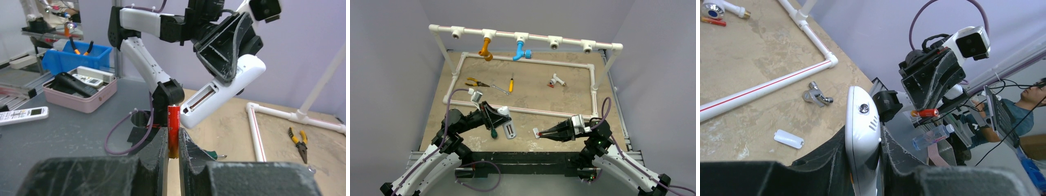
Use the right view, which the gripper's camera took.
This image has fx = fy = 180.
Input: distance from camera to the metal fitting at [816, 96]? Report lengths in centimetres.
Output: It's 47.9 cm away.
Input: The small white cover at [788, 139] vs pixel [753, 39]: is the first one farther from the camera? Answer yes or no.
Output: no
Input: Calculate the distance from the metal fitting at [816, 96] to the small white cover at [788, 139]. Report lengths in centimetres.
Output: Around 14.0 cm.
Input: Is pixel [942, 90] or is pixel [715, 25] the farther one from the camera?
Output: The farther one is pixel [715, 25].
